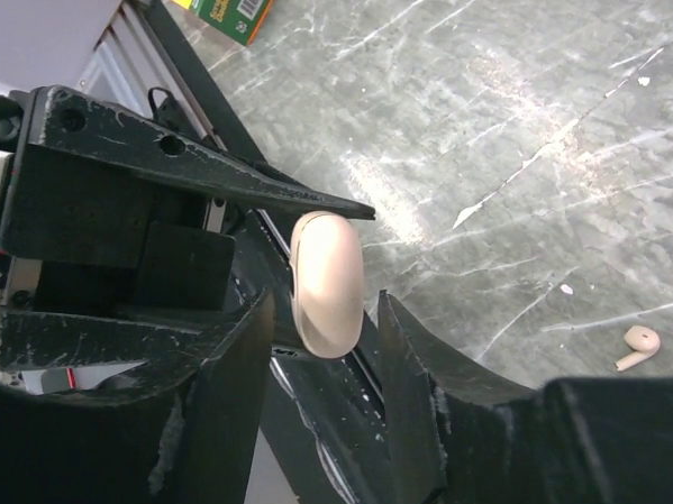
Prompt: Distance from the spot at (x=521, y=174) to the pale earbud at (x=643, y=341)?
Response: ~5.2 inches

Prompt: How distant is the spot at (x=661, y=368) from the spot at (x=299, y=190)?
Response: ~9.8 inches

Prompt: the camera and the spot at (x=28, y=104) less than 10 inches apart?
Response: yes

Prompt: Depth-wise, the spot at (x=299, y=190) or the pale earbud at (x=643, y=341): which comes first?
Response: the spot at (x=299, y=190)

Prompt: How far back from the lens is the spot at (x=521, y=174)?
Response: ~12.4 inches

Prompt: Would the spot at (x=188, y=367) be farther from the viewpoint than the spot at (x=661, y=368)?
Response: no

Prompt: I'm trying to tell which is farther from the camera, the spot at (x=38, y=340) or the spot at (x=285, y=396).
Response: the spot at (x=285, y=396)

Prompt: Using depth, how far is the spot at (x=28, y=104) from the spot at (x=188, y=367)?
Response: ~5.0 inches

